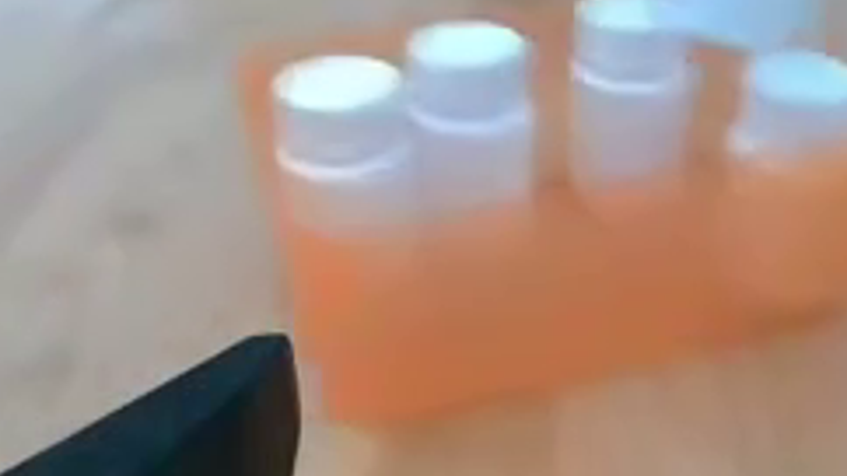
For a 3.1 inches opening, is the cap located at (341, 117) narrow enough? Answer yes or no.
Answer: yes
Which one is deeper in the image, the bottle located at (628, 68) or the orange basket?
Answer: the bottle
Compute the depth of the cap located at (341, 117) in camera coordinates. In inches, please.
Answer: 12.3 inches
